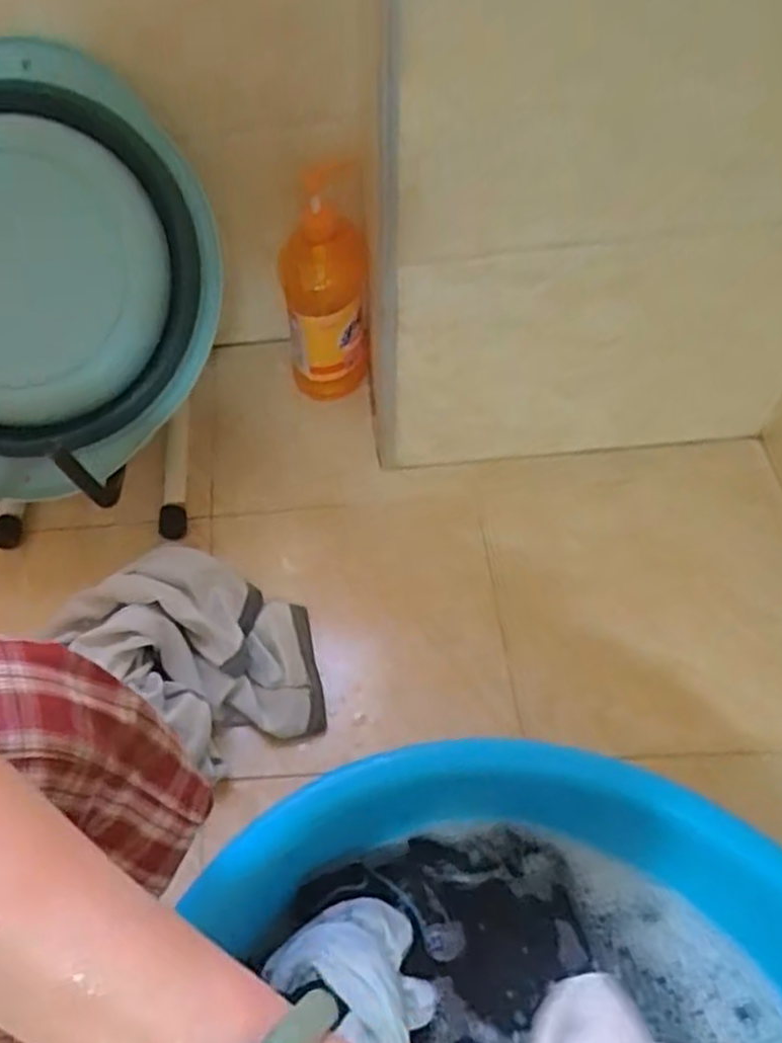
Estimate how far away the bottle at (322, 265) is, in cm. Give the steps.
Edges: (325, 160), (324, 400)
Physical size ≈ 27.1 cm
Size in the image = sqrt((325 - 324)^2 + (400 - 160)^2) = 240 px
Focal length ≈ 780 px
Depth = focal length * physical size / size in the image = 780 * 27.1 / 240 = 88.1 cm
